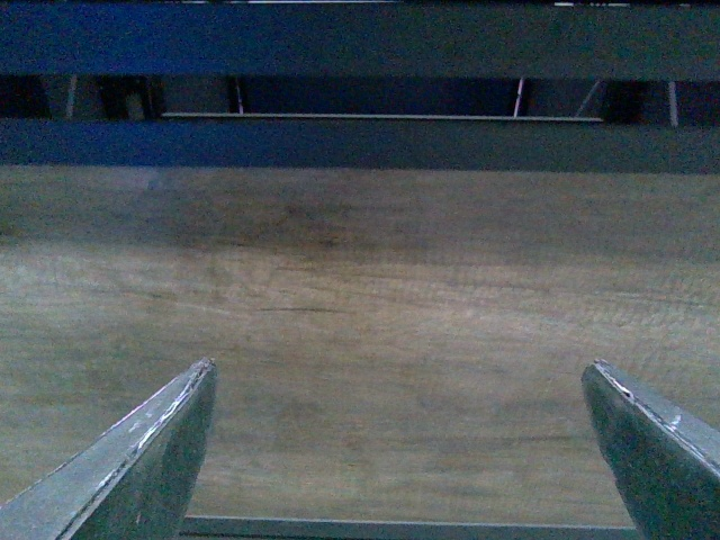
> Need depth of the wooden tier at (360, 326) from the camera. (Unit: mm)
Estimated at 321 millimeters.
> What depth would a depth sensor at the camera report for pixel (53, 363) (mm)?
Roughly 343 millimeters from the viewpoint.
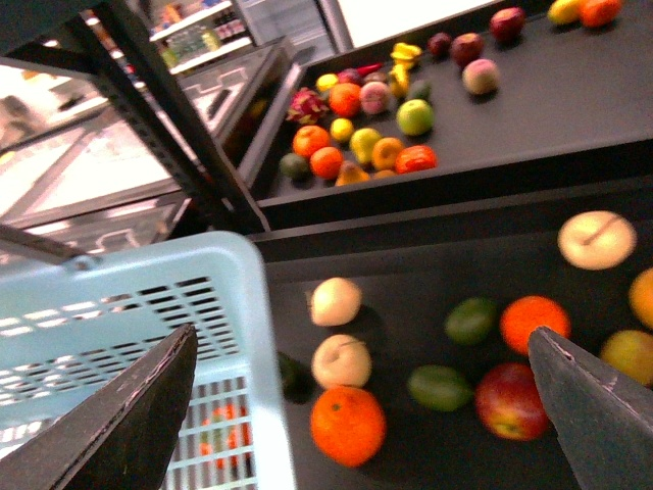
> Need depth of the red apple at (510, 397) from the camera. (Unit: mm)
Estimated at 453 millimeters.
> What depth would a depth sensor at the camera report for pixel (187, 328) (mm)?
Roughly 97 millimeters from the viewpoint.
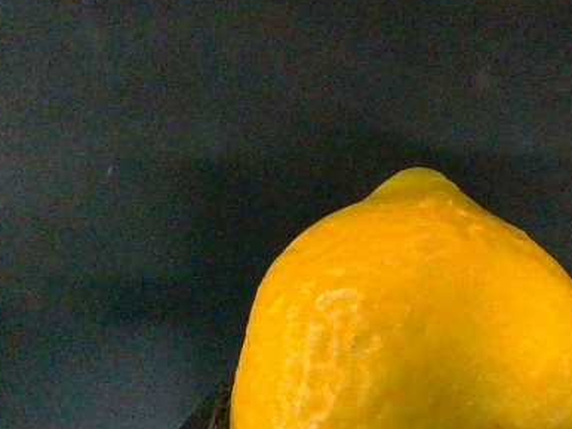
> Need depth of the lemon at (415, 354) from the camera. (Unit: mm)
Estimated at 71 millimeters.
> What depth would a depth sensor at the camera report for the shelf at (105, 86) (mm)?
Roughly 162 millimeters from the viewpoint.
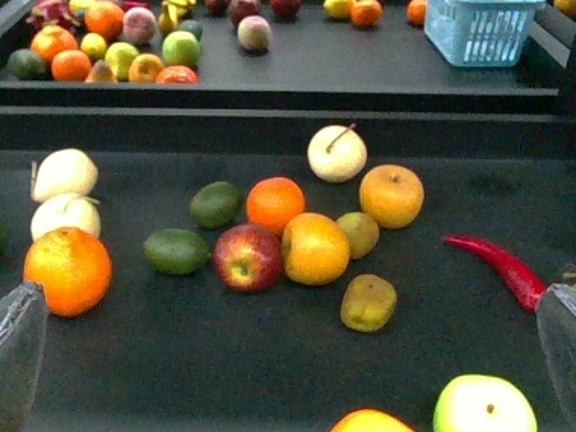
> Need depth of the yellow lemon-like fruit at (340, 5) from the camera. (Unit: mm)
Estimated at 1590 millimeters.
> What depth would a depth sensor at the camera report for pixel (441, 282) (mm)?
Roughly 753 millimeters from the viewpoint.
